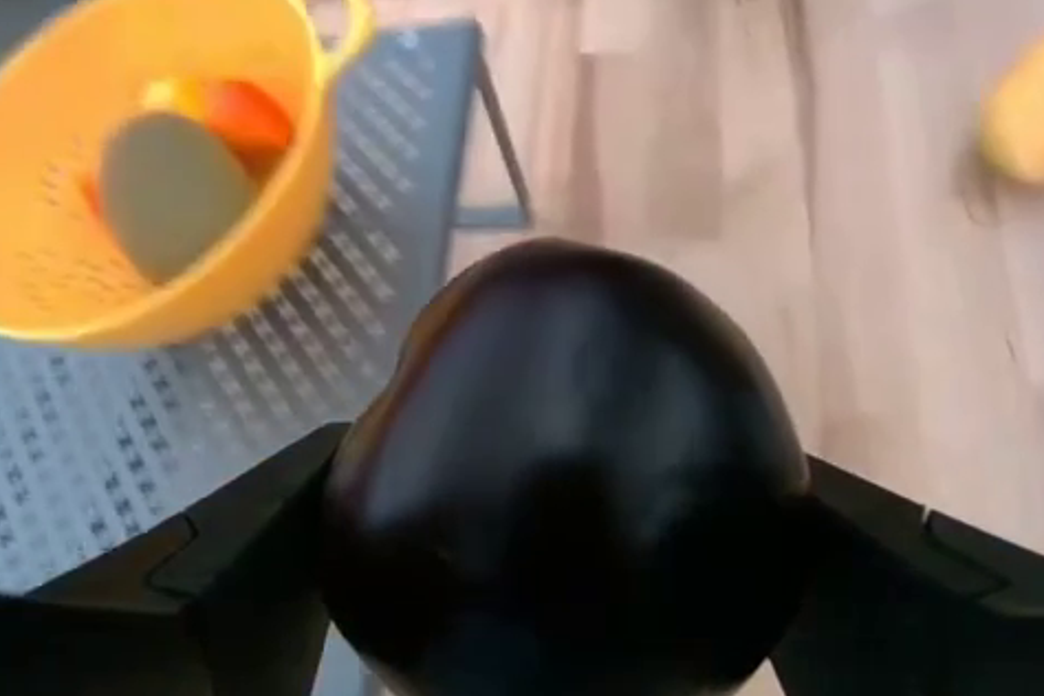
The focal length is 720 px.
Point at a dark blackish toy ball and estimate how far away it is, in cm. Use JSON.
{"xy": [564, 564], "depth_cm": 7.1}
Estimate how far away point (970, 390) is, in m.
0.343
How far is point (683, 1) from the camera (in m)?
0.493
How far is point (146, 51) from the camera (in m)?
0.278
